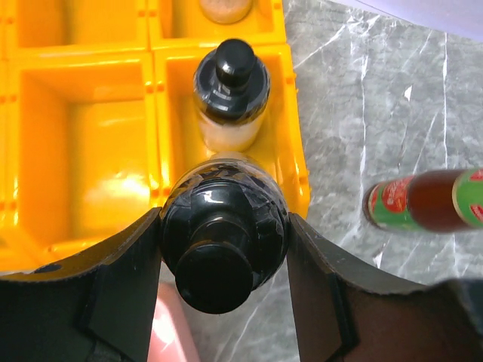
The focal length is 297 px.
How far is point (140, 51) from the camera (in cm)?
25.1
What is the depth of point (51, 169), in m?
0.279
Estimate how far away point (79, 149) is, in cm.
31.4
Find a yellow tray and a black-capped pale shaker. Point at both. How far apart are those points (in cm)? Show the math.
Yellow tray: pixel (84, 151), depth ≈ 31.5 cm
Black-capped pale shaker: pixel (222, 219), depth ≈ 11.3 cm
Gap across the image ≈ 16.8 cm
Depth gap = 31.5 - 11.3 = 20.2 cm
Distance = sqrt(gap across the image^2 + depth gap^2) = sqrt(16.8^2 + 20.2^2) = 26.3 cm
